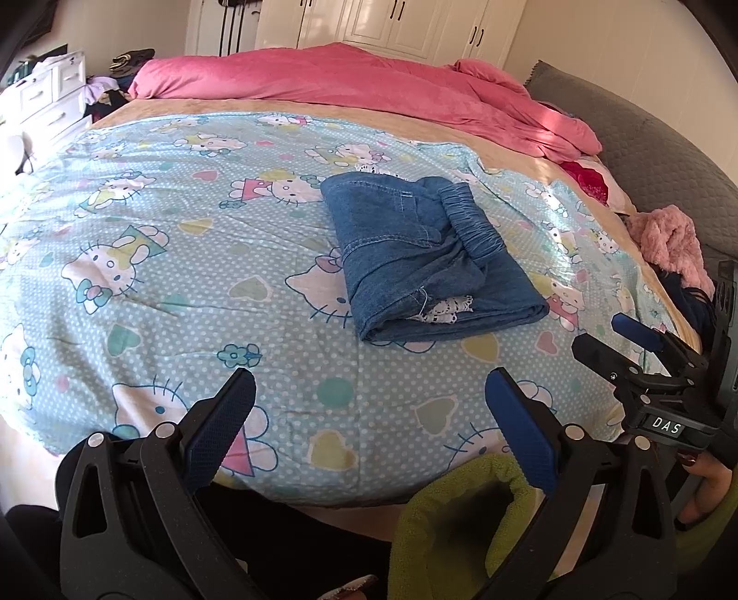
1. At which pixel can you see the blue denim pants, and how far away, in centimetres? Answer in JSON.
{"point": [429, 259], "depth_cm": 19.9}
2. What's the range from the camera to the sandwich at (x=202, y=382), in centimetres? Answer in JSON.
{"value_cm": null}
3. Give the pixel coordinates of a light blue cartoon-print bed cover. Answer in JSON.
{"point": [162, 222]}
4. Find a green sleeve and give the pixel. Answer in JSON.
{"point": [461, 522]}
